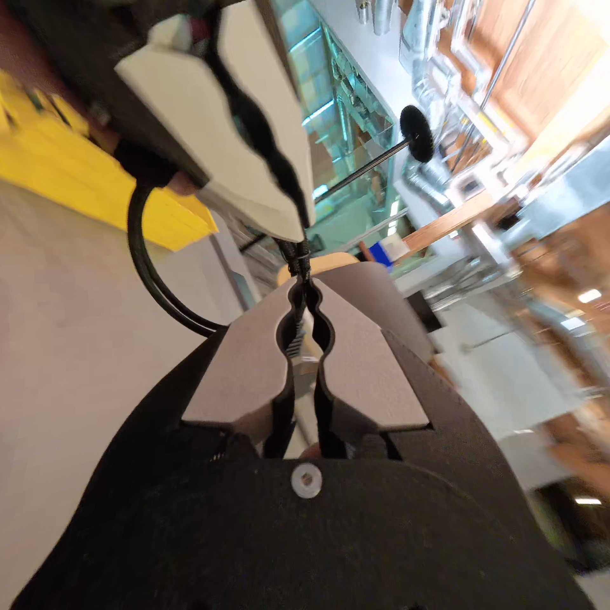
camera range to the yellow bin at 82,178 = 32 centimetres
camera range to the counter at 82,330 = 28 centimetres
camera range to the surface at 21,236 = 27 centimetres
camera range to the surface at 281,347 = 9 centimetres
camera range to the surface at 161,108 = 9 centimetres
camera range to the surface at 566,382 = 369 centimetres
